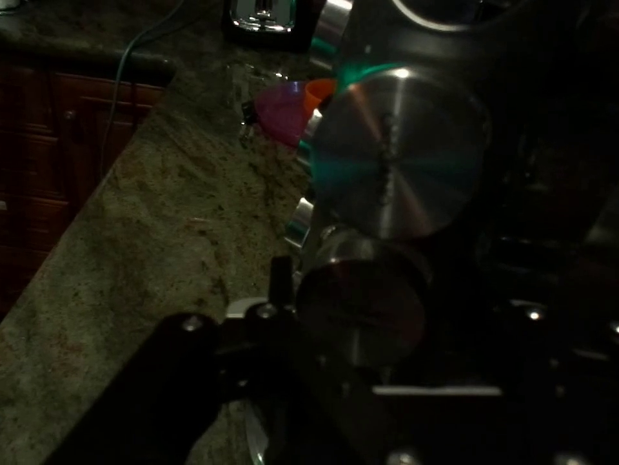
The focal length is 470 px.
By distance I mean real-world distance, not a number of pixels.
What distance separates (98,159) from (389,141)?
3.203 feet

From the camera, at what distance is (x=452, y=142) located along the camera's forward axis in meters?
0.118

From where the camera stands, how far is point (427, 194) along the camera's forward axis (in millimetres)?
122

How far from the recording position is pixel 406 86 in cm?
11.6

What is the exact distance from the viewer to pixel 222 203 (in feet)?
1.666

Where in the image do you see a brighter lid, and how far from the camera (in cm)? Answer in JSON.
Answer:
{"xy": [400, 155], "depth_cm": 12.1}

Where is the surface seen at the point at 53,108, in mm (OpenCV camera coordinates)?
(-503, -243, 902)

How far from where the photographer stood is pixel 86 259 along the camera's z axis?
0.409 meters

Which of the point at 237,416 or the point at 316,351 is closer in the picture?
the point at 316,351

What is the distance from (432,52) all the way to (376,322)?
7.4 centimetres

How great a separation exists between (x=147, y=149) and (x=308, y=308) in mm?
492

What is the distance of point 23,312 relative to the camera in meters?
0.353

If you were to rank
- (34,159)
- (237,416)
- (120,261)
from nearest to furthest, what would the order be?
(237,416) → (120,261) → (34,159)

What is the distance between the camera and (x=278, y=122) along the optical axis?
0.645 metres

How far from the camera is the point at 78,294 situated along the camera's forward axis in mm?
376

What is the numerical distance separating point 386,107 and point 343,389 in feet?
0.224

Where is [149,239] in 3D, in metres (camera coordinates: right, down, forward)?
(-0.153, 0.007, 0.442)

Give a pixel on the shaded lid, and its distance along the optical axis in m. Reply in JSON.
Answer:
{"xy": [361, 317], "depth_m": 0.135}

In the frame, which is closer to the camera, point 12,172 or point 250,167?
point 250,167
